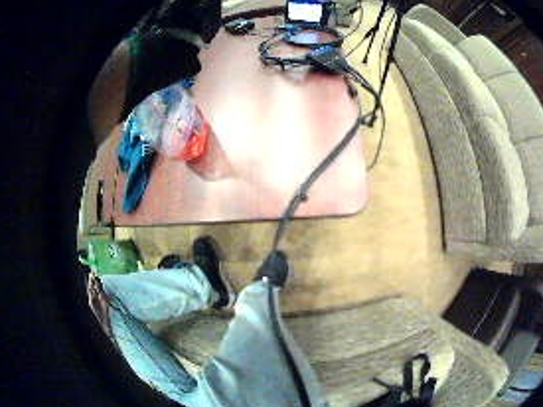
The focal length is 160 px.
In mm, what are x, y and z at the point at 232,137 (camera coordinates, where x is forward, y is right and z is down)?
(247, -68, -104)

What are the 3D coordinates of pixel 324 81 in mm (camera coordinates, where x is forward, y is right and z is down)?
(239, 85, -234)

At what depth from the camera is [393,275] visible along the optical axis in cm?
49.8

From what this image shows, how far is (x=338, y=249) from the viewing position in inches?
22.45

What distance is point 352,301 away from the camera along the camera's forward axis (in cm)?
52.1

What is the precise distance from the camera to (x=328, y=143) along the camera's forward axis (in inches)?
8.58

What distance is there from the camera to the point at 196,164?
0.819ft

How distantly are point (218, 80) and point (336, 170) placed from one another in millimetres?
320

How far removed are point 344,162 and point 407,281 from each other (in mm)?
677

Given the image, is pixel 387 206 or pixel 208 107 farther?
pixel 387 206

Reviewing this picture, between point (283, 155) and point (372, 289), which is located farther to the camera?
point (372, 289)

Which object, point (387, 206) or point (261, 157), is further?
point (387, 206)

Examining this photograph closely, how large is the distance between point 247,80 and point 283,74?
0.236 ft

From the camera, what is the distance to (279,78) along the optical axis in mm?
255

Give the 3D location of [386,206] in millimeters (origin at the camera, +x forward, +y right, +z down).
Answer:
(552, 468, 15)

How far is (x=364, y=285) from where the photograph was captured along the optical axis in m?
0.522

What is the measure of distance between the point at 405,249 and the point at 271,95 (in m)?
0.738

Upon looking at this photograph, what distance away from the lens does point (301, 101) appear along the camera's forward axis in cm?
23.8

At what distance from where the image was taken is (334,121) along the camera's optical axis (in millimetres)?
221

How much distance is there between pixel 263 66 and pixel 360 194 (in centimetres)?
33.0

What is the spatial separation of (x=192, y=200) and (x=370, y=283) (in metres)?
0.668
